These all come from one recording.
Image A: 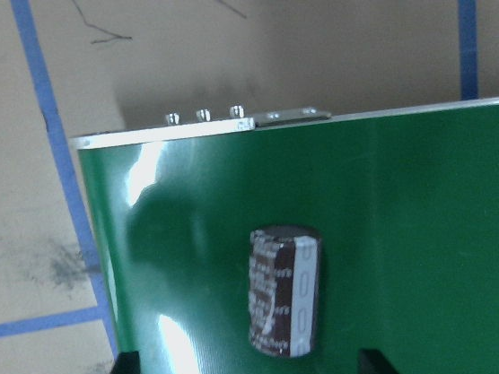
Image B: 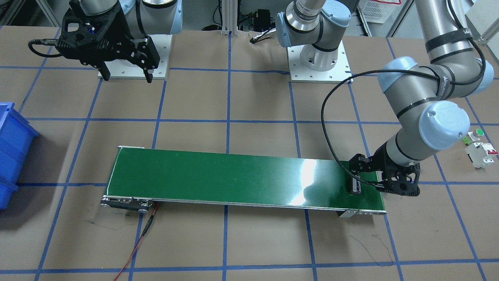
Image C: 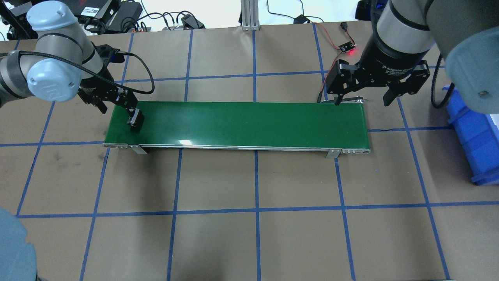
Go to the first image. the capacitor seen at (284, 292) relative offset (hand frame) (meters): right: 0.02 / up: 0.02 / forward: 0.03
